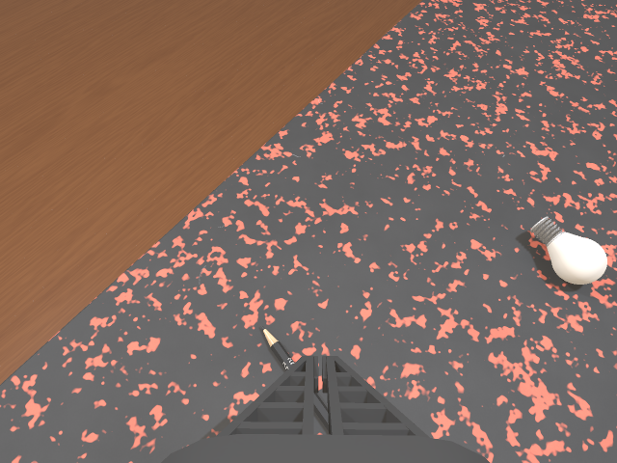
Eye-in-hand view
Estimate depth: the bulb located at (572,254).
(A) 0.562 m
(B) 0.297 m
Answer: (B) 0.297 m
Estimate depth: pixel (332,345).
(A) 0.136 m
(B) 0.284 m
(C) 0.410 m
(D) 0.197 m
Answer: (B) 0.284 m
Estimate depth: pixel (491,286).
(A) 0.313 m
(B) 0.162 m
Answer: (A) 0.313 m
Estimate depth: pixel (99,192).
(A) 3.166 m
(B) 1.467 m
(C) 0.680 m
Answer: (B) 1.467 m
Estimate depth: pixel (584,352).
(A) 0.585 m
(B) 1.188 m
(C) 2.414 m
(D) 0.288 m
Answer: (D) 0.288 m
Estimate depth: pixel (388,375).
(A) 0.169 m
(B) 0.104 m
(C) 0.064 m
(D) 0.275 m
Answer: (D) 0.275 m
